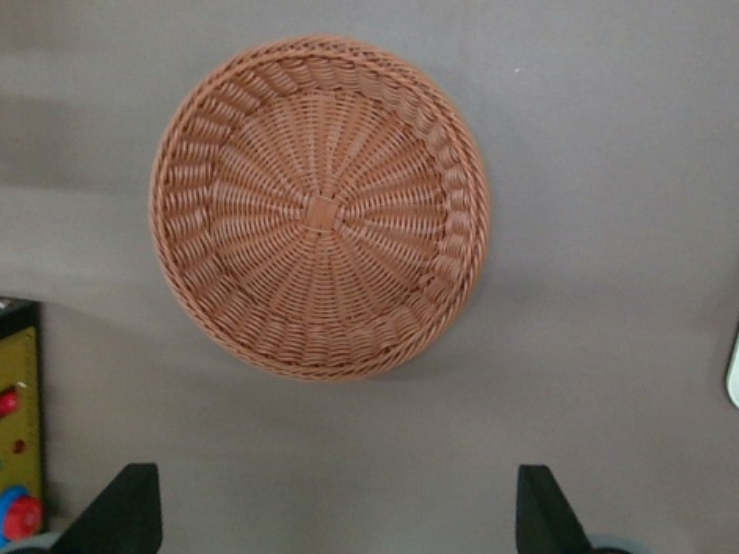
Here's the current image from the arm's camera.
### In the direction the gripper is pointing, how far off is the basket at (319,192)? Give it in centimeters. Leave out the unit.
40.9

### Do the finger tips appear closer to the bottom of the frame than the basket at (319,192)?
yes

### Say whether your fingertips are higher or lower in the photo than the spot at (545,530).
higher

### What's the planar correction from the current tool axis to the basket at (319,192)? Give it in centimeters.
left by 4.9, up by 6.5

